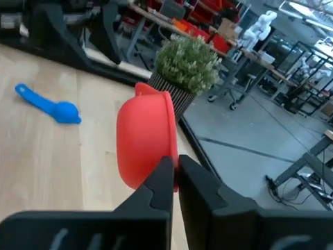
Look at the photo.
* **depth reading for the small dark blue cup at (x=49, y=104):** 1.4 feet
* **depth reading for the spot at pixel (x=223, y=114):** 12.3 feet
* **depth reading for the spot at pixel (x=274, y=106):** 18.2 feet
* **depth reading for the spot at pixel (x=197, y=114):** 10.5 feet
